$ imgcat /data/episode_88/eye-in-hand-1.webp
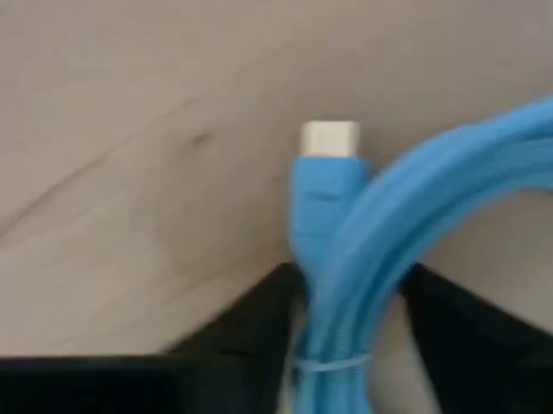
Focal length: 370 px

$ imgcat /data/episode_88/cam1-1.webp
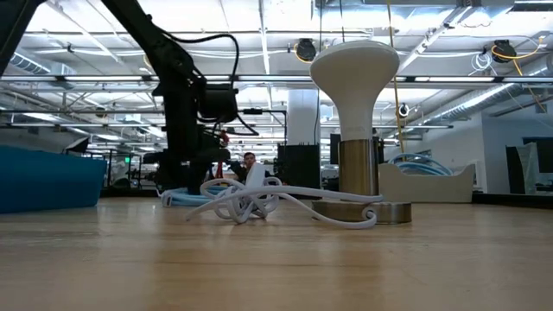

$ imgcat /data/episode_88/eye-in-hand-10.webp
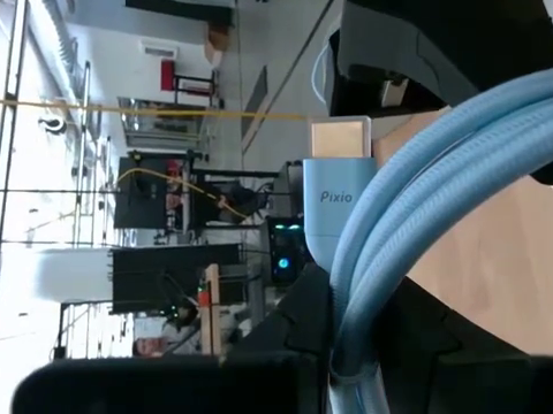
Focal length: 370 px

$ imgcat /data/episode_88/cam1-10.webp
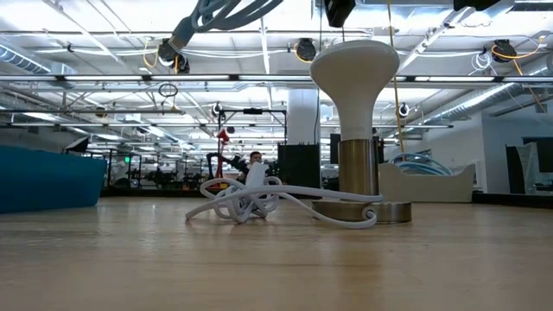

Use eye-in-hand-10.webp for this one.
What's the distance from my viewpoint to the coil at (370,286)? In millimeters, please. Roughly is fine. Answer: The coil at (370,286) sits about 75 millimetres away.
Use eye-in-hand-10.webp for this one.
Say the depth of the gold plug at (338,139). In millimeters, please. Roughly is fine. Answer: Depth: 99 millimetres.
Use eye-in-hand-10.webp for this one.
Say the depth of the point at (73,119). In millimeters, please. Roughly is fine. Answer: I'd say 4510 millimetres.
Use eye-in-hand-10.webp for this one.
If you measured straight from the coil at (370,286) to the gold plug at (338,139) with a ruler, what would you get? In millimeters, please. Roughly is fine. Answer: The distance is about 42 millimetres.
